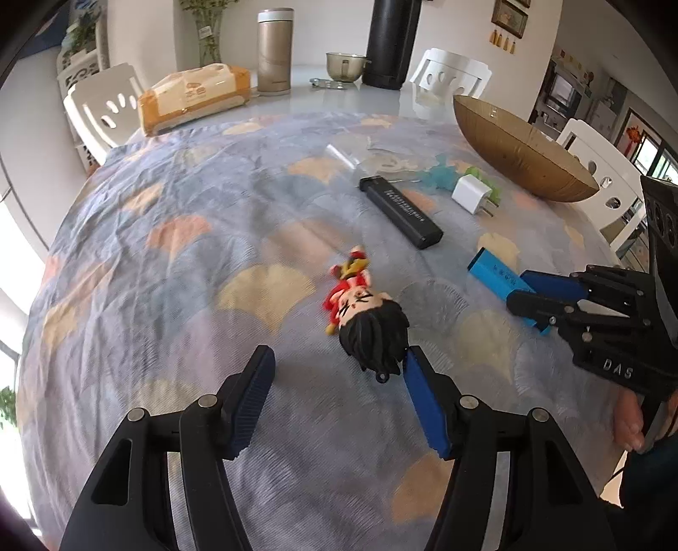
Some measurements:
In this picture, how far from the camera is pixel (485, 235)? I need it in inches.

8.0 in.

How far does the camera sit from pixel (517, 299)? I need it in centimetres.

14.4 cm.

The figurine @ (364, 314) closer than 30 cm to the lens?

Yes.

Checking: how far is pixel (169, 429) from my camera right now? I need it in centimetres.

6.2 cm.

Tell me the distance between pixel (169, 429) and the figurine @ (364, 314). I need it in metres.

0.092 m.

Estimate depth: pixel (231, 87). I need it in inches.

12.4 in.

